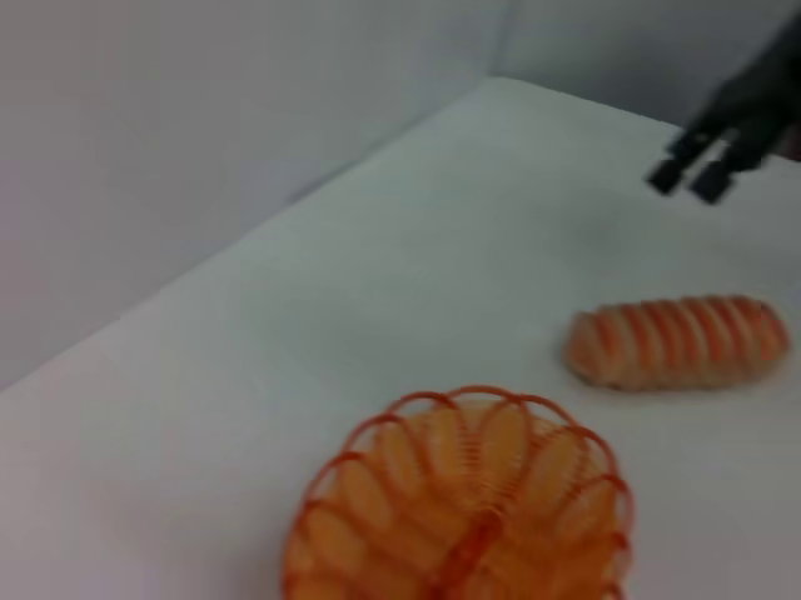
Not the length, the width: how wide is the bread? A rough figure will do. Spell it out.
=> six centimetres
What's the real length of the bread, longest dimension? A rough figure will do. Spell it out.
=> thirteen centimetres
Which object, the bread or the basket, has more distance to the camera?
=> the bread
